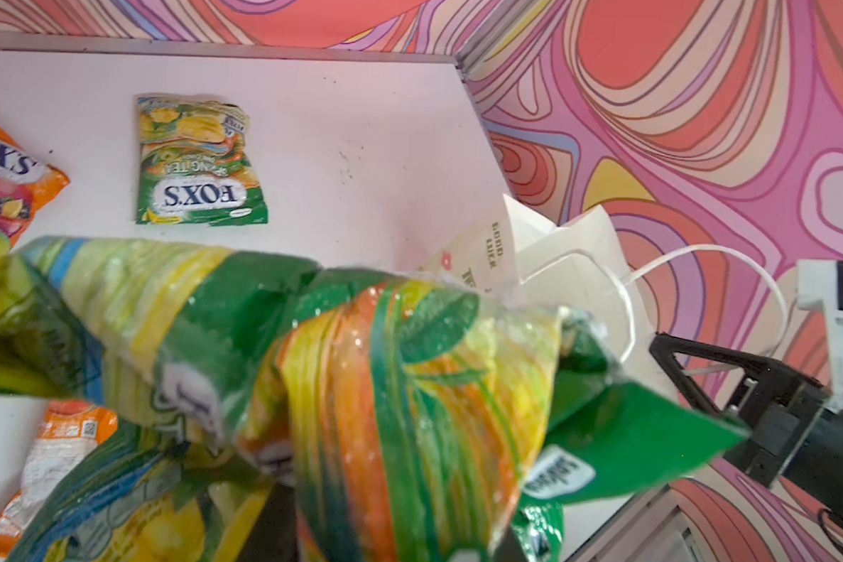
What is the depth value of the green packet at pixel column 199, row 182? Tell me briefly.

The camera is 51.7 cm from the green packet at pixel column 199, row 182.

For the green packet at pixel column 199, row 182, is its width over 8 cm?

yep

